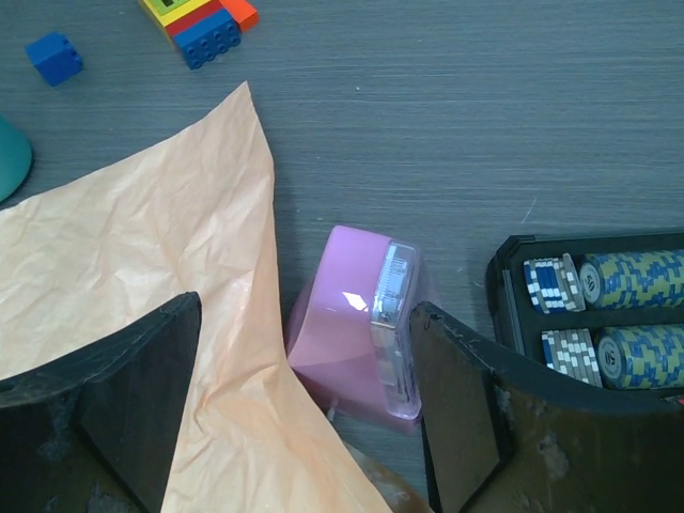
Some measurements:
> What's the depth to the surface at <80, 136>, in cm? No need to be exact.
Roughly 46 centimetres.
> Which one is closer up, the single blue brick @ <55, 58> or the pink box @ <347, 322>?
The pink box.
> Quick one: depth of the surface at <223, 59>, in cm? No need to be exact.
Roughly 49 centimetres.
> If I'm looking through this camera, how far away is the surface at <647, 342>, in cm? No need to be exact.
Roughly 29 centimetres.
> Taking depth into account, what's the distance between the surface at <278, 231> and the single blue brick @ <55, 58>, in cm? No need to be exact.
Roughly 32 centimetres.
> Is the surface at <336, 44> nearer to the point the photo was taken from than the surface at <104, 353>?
No.
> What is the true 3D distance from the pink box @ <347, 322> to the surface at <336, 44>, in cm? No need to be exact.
Roughly 39 centimetres.
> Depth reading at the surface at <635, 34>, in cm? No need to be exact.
Roughly 47 centimetres.
